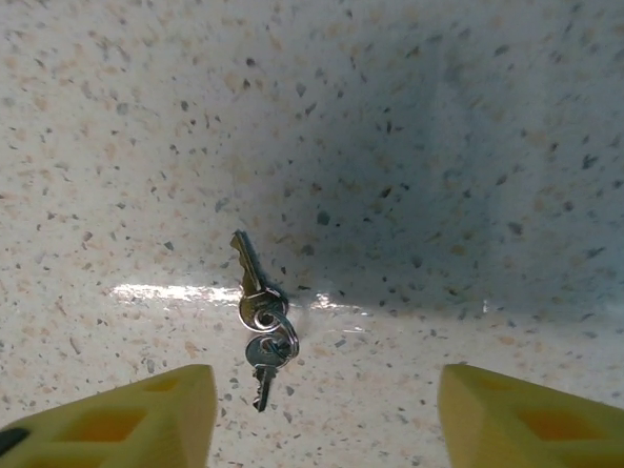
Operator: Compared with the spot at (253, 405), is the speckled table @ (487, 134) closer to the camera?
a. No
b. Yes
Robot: b.
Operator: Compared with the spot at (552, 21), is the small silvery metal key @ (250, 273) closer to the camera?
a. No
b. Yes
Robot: a.
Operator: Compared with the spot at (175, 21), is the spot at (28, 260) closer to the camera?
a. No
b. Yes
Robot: a.
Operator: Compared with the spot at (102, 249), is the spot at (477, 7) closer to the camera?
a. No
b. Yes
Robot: b.
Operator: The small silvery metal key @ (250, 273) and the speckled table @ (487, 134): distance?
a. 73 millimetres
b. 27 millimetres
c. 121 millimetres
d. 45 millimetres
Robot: a.
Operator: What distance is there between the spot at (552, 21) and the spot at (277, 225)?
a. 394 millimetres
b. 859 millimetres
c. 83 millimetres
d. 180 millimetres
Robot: c.
